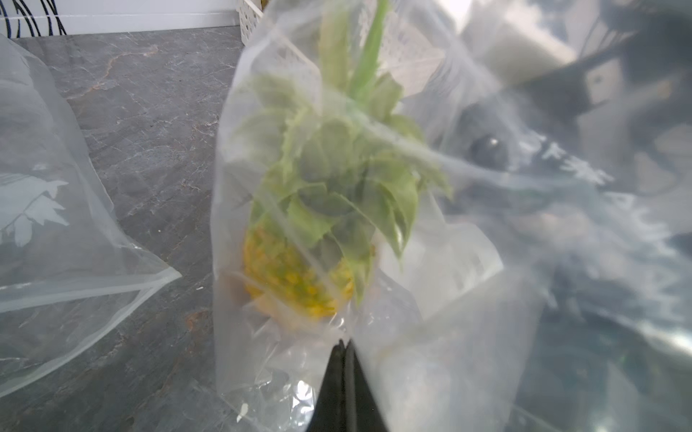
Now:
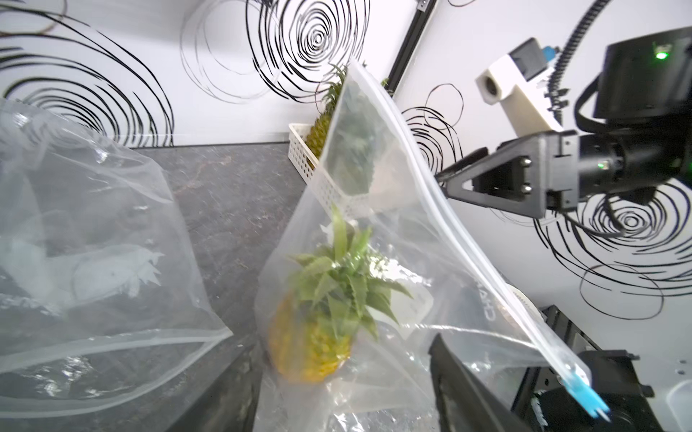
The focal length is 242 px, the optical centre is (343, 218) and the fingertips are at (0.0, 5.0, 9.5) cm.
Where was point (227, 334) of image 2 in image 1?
[173, 276]
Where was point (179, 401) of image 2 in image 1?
[118, 371]
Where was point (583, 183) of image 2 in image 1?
out of view
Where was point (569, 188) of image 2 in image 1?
out of view
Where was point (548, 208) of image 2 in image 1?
out of view
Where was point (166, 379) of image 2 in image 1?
[90, 343]
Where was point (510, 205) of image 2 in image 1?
out of view
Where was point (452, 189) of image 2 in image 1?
out of view
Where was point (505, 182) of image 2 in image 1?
out of view
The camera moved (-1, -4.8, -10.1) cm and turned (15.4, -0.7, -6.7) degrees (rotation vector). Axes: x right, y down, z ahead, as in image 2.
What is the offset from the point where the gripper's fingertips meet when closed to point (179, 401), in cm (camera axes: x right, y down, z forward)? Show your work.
In image 1: (118, 371)
Lens distortion: small
Without the rotation = (118, 371) rotated by (-15.4, 0.7, 6.7) degrees = (49, 443)
Parallax in x = 49 - 179 = -130 px
Pixels from centre = 49 - 343 = -294 px
Depth = (focal length · move right - pixels from centre · move ahead) / parallax = (242 · (-1) - (-294) · (-10.1)) / (-130) = (-242 - 2969.4) / (-130) = -3211.4 / (-130) = 24.7 cm
Right of the camera ≈ -16.8 cm
Down from the camera ≈ 17.6 cm
Offset = (right, down, depth) - fingertips = (-16.8, 17.6, 24.7) - (0.0, 5.0, 9.5) = (-16.8, 12.6, 15.2) cm
Would closing now pinch that exact spot? no
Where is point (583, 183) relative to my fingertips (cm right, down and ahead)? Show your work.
In image 1: out of view, so can't triangulate
Depth by eye ≈ 22.1 cm
Right of the camera ≈ 22.0 cm
Down from the camera ≈ -3.0 cm
Offset = (right, down, depth) - fingertips = (22.0, -3.0, 22.1) - (0.0, 5.0, 9.5) = (22.0, -8.0, 12.6) cm
Would closing now pinch that exact spot? no
